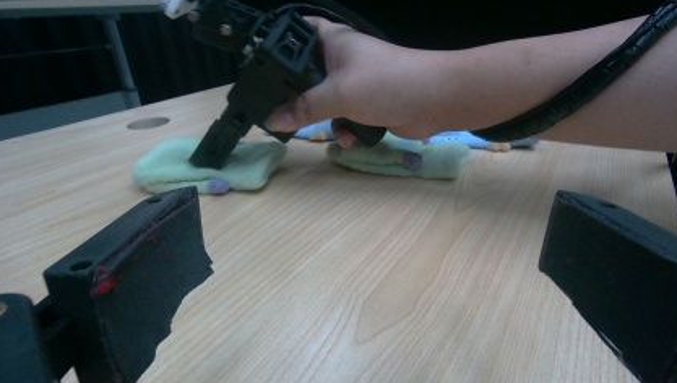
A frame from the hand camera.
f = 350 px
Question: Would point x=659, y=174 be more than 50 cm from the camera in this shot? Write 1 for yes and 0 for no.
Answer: 0

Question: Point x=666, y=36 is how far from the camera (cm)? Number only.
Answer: 18.0

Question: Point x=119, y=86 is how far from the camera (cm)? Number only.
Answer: 153.6

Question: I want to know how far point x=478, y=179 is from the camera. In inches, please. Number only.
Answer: 11.4

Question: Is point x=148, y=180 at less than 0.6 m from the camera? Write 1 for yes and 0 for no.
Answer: 1

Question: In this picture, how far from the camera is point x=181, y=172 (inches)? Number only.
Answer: 10.8

